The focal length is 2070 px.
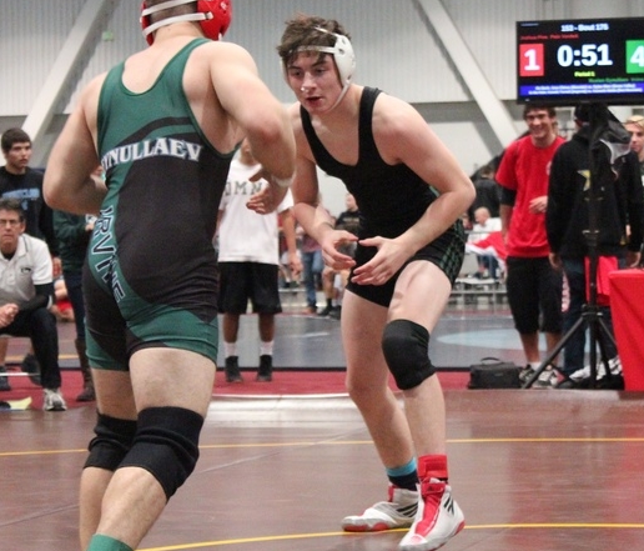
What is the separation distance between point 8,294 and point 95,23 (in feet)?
83.4

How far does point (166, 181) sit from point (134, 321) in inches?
12.4

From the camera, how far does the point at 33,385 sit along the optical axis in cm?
1307

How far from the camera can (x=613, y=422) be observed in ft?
31.6

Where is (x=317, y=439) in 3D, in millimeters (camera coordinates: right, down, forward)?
(-20, 741, 9363)

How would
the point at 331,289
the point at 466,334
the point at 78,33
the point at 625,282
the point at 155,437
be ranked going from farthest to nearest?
the point at 78,33 > the point at 331,289 > the point at 466,334 > the point at 625,282 > the point at 155,437

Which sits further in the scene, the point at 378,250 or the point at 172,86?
the point at 378,250

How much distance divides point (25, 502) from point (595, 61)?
5.45 m

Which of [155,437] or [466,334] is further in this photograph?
[466,334]

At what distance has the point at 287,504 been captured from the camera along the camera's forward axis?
22.8ft

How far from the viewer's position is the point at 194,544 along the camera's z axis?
6.04 m

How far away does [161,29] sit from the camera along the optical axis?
4801 millimetres

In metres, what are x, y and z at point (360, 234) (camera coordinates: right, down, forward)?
(0.12, -0.13, 6.57)

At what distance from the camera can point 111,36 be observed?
36427 mm

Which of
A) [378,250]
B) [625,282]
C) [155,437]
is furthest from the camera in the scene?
[625,282]

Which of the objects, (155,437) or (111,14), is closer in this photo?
(155,437)

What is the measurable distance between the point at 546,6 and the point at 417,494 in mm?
27984

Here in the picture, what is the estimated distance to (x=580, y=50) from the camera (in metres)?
11.6

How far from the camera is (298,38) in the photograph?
5901 millimetres

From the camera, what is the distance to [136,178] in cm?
460

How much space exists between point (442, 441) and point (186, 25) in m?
1.66

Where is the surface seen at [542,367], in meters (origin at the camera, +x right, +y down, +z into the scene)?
(1.21, 0.51, 11.33)

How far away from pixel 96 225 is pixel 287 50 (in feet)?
4.56
